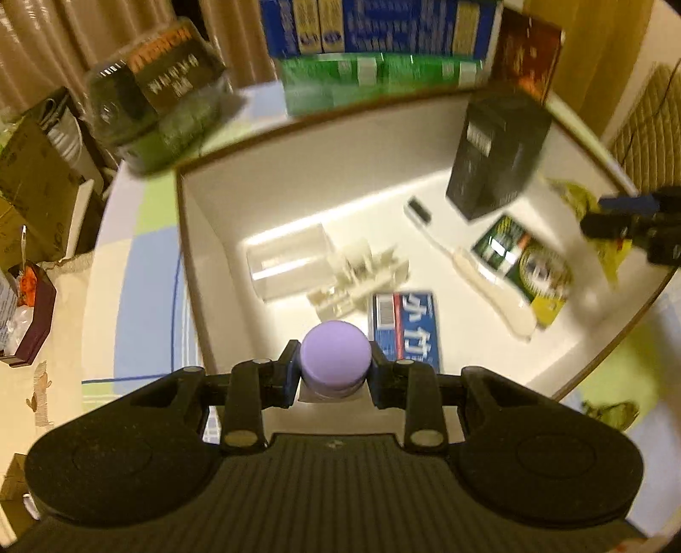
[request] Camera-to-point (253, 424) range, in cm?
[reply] Estimated at 6.6 cm.
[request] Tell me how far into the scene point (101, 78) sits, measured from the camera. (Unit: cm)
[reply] It's about 23.1 cm away.
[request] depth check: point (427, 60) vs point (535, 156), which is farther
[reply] The farther one is point (427, 60).
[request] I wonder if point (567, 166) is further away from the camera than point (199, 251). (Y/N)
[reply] Y
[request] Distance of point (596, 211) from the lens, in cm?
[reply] 16.8 cm or so.
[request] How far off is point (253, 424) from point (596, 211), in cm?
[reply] Approximately 24.2 cm.
